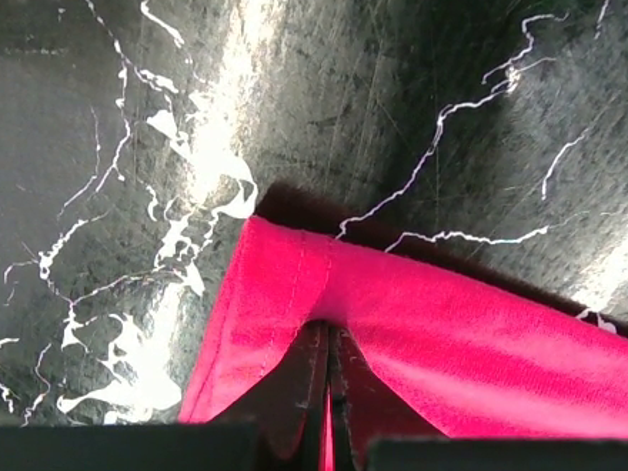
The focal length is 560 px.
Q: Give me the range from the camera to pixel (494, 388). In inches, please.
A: 5.6 inches
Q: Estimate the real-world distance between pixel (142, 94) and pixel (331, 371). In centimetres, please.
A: 7.2 centimetres
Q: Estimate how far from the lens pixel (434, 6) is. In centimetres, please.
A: 10.5 centimetres
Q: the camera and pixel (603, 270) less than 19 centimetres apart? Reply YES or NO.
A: YES
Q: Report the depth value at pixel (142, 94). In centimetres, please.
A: 12.5 centimetres
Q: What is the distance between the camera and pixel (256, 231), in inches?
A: 5.2 inches
